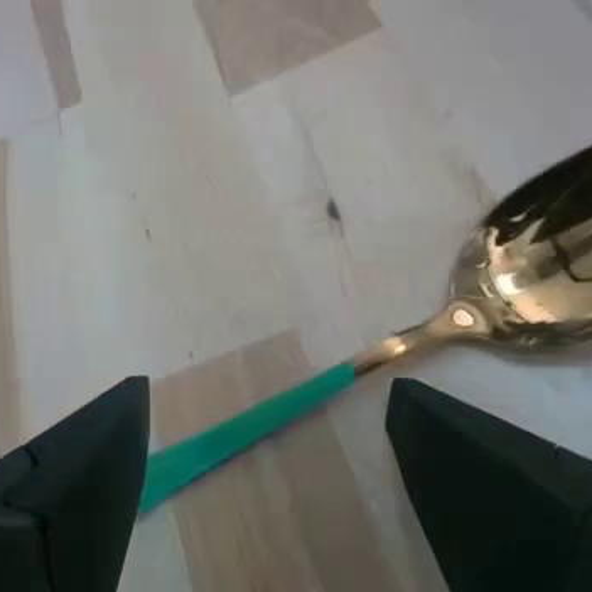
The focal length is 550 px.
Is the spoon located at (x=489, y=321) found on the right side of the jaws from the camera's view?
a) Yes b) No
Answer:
a
